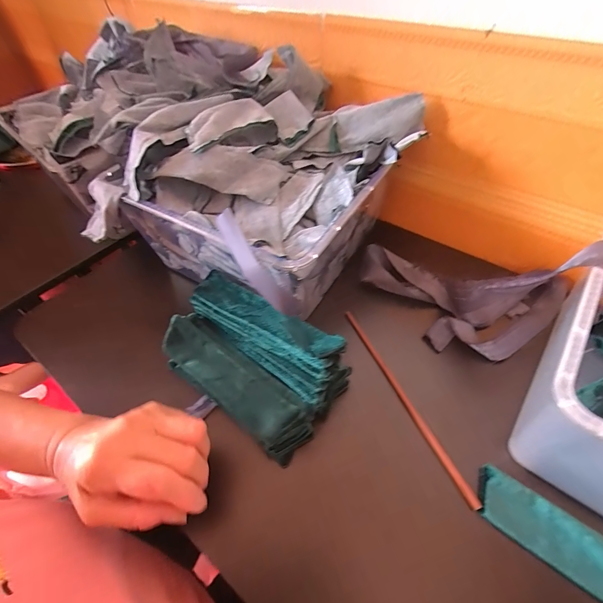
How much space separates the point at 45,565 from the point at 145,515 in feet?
0.208

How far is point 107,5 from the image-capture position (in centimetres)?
61.2

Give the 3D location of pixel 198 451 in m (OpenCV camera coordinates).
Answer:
(-0.083, 0.121, 0.254)

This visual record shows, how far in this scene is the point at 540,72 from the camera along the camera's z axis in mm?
334

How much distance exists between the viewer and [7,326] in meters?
0.714

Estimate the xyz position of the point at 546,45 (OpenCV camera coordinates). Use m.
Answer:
(0.239, -0.250, 0.321)

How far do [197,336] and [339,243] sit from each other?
197mm

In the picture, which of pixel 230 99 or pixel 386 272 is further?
pixel 386 272

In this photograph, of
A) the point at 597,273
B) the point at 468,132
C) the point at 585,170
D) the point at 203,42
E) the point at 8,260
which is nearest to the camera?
the point at 597,273

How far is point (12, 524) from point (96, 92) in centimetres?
52.2

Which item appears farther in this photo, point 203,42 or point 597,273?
point 203,42

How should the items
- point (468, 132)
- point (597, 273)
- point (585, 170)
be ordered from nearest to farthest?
point (597, 273), point (585, 170), point (468, 132)

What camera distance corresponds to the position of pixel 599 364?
0.371m

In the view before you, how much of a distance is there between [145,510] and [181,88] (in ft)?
1.503

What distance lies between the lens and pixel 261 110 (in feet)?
1.311

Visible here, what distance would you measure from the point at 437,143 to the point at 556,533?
43.4 centimetres

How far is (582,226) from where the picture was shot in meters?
0.393

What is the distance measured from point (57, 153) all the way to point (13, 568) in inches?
17.47

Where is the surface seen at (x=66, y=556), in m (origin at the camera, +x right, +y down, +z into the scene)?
(-0.169, 0.184, 0.224)

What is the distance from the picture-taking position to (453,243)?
0.510 metres

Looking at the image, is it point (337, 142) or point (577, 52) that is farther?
point (337, 142)

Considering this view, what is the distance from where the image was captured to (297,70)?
0.417 m

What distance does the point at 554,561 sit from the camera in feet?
0.854
